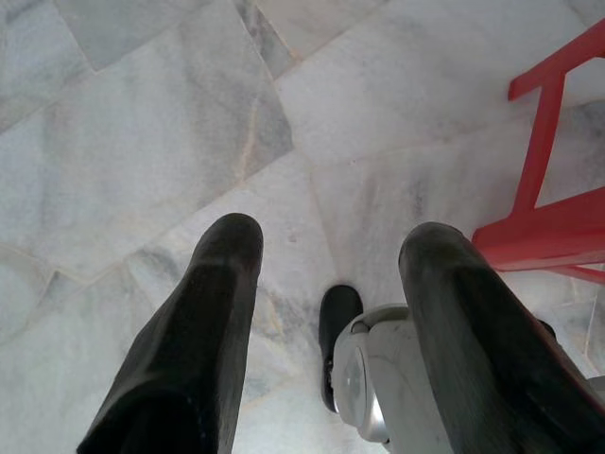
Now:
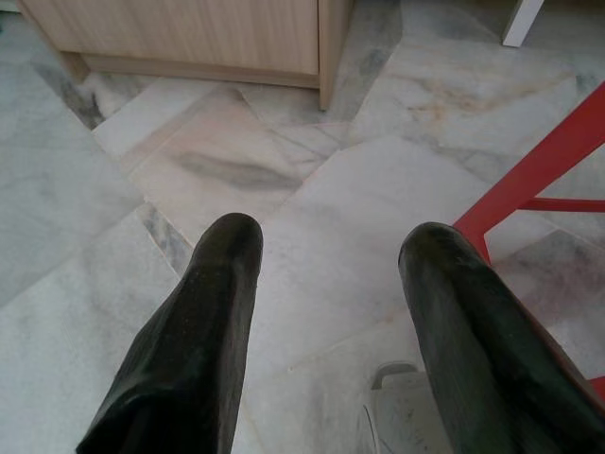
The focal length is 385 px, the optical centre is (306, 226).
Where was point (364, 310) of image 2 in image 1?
[427, 127]
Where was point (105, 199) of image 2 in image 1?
out of view
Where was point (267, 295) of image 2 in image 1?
[343, 97]
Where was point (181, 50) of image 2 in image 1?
out of view
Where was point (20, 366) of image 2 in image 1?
[129, 117]
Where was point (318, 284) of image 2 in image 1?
[391, 96]
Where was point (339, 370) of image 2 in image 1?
[394, 171]
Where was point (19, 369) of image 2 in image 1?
[129, 119]
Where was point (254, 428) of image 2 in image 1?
[316, 200]
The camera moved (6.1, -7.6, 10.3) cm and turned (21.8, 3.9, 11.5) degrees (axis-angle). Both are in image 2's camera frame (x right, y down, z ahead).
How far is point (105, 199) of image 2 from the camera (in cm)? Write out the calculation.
Match in image 1: out of view, so can't triangulate
Estimated depth ≈ 72.2 cm
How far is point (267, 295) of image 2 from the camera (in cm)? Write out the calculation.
Match in image 1: (343, 97)
Lens distortion: small
Corrected for the turn = (343, 97) rotated by (-21.8, -3.9, -11.5) degrees = (305, 245)
Disparity in y = 245 - 295 = -50 px
Pixels from centre = 245 - 226 = 19 px
Depth = (focal length · move down - pixels from centre · move ahead) / disparity = (385 · (-7.6) - 19 · 10.3) / (-50) = (-2926 - 195.7) / (-50) = -3121.7 / (-50) = 62.4 cm
